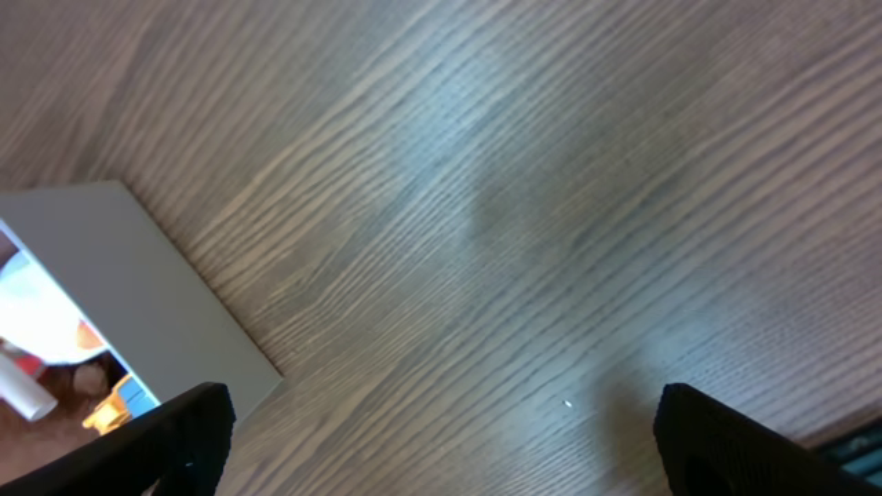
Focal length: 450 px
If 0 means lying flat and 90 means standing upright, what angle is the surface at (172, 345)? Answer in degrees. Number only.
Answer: 89
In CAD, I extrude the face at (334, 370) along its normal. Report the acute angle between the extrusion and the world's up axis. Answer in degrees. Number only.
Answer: 0
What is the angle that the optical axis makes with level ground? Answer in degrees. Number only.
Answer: 73
